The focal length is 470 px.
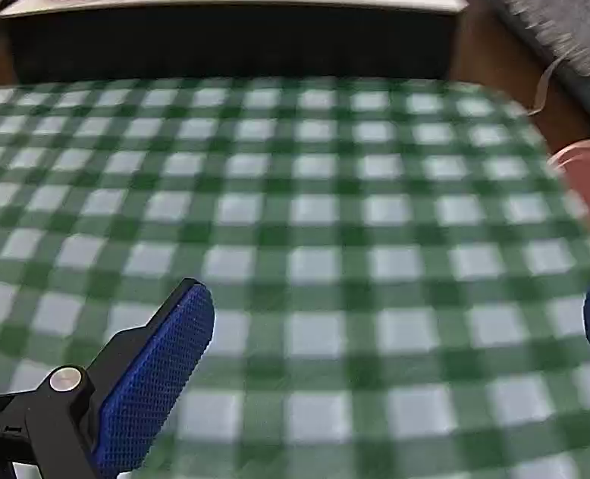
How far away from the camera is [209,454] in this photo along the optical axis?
9.14 inches

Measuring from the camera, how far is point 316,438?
0.781 ft

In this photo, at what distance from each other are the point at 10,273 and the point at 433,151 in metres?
0.386

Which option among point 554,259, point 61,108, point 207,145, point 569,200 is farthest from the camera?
point 61,108

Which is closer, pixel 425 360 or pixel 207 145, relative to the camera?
pixel 425 360

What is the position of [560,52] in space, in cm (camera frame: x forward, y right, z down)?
(104.5, 71.5, -49.8)

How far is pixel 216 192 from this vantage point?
383mm

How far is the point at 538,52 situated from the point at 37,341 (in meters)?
1.478

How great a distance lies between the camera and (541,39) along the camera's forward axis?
1165 mm

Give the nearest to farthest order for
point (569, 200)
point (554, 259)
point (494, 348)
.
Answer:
1. point (494, 348)
2. point (554, 259)
3. point (569, 200)

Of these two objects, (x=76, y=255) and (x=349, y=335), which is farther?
(x=76, y=255)

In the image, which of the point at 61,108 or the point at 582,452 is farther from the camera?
the point at 61,108

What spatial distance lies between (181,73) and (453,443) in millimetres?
472

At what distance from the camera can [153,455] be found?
23.0 cm

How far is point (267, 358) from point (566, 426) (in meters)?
0.180

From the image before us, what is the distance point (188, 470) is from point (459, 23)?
496 millimetres

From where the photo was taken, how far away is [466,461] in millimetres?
220

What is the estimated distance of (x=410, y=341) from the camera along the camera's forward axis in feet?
0.911

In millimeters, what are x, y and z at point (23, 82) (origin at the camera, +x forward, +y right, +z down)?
(534, -381, -184)

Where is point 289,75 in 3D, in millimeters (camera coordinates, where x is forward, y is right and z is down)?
(514, -10, -186)

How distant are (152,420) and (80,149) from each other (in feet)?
1.325

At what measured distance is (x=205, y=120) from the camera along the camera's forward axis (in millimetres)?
458

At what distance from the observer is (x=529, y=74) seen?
1.209 m
